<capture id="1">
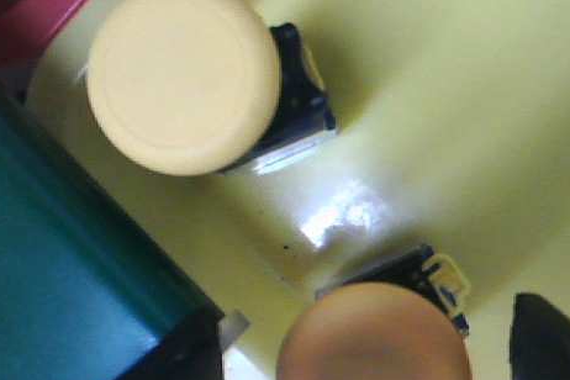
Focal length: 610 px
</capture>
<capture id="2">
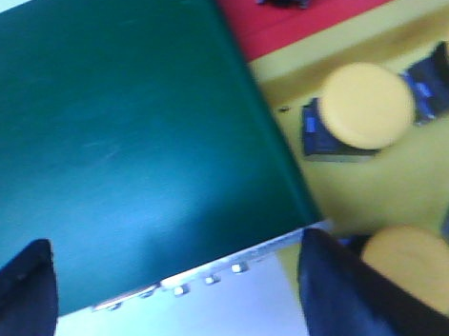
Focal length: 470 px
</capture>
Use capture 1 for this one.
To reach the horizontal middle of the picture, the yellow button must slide left.
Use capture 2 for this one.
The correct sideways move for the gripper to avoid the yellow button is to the left.
